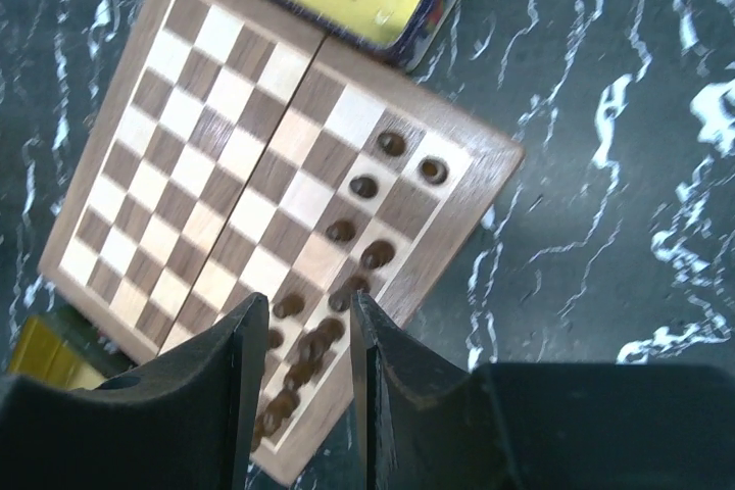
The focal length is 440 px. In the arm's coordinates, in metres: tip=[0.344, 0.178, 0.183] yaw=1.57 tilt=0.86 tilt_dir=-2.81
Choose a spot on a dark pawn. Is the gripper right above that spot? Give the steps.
Dark pawn: at (378, 254)
Going straight down, the gripper lands at: (392, 262)
Offset right in the picture: about -0.007 m
Offset up in the picture: about 0.005 m
Picture right, in the arm's axes = (cos(yaw), sin(yaw)) = (cos(1.57), sin(1.57)) = (0.001, 1.000)
Picture up, in the arm's axes = (-sin(yaw), cos(yaw)) = (-1.000, 0.001)
Move = offset right * picture right + offset up * picture up = -0.007 * (0.001, 1.000) + 0.005 * (-1.000, 0.001) = (-0.005, -0.007) m
New position = tip + move = (0.344, 0.178) + (-0.005, -0.007) = (0.339, 0.171) m
Distance to move = sqrt((-0.005)^2 + (-0.007)^2) = 0.009 m
Lined up (within 0.02 m)? 0.009 < 0.02, so yes
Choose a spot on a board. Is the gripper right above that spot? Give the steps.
Board: at (209, 193)
Going straight down, the gripper lands at: (392, 262)
Offset right in the picture: about -0.134 m
Offset up in the picture: about 0.046 m
Picture right, in the arm's axes = (cos(yaw), sin(yaw)) = (cos(1.57), sin(1.57)) = (0.001, 1.000)
Picture up, in the arm's axes = (-sin(yaw), cos(yaw)) = (-1.000, 0.001)
Move = offset right * picture right + offset up * picture up = -0.134 * (0.001, 1.000) + 0.046 * (-1.000, 0.001) = (-0.046, -0.134) m
New position = tip + move = (0.344, 0.178) + (-0.046, -0.134) = (0.298, 0.044) m
Distance to move = sqrt((-0.046)^2 + (-0.134)^2) = 0.142 m
Lined up (within 0.02 m)? 0.142 >= 0.02, so no
